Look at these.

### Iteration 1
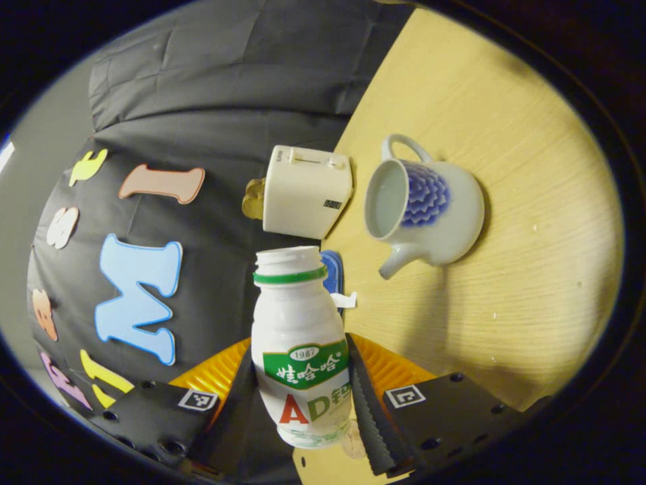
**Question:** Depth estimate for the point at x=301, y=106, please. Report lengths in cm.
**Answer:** 44.2 centimetres.

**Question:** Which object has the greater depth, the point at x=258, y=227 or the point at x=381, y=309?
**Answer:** The point at x=258, y=227.


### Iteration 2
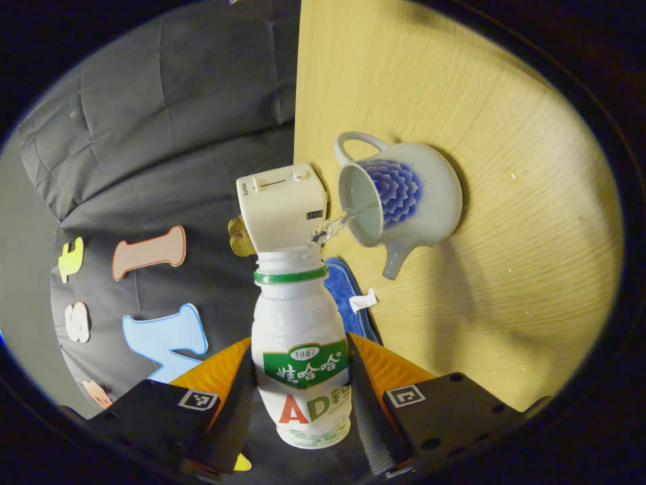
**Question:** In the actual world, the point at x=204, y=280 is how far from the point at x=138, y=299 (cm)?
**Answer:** 22.6 centimetres.


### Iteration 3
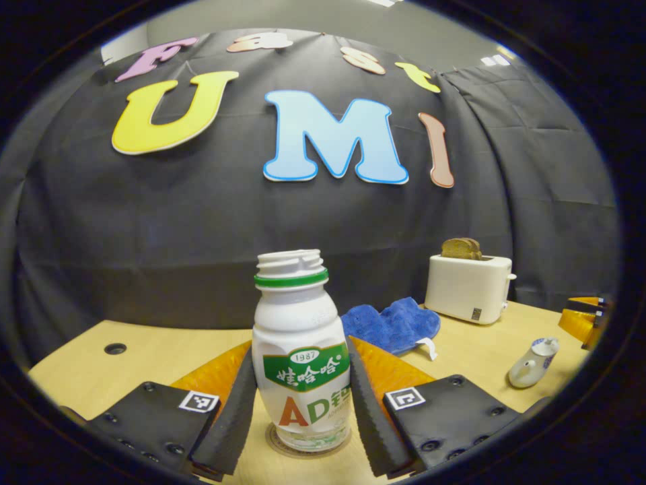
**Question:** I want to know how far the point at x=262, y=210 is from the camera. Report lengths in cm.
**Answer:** 42.2 centimetres.

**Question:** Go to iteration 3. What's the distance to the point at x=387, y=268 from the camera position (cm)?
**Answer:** 52.0 centimetres.

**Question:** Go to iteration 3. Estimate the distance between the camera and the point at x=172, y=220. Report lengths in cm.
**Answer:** 36.5 centimetres.

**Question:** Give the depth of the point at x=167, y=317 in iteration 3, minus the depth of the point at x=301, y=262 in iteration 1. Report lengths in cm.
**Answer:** 28.4 centimetres.

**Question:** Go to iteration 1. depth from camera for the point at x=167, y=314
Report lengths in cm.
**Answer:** 38.3 centimetres.

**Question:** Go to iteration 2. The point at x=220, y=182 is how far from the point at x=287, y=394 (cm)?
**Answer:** 50.8 centimetres.

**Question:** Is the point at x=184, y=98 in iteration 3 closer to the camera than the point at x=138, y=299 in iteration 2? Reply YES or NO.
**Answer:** YES.

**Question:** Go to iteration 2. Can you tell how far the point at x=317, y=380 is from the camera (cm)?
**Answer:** 8.4 centimetres.

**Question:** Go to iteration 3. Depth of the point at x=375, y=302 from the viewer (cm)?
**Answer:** 51.7 centimetres.

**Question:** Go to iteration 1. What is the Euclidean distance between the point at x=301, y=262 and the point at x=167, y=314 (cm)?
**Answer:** 48.7 centimetres.

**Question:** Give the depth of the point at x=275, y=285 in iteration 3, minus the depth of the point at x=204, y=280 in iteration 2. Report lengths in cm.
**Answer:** -36.5 centimetres.

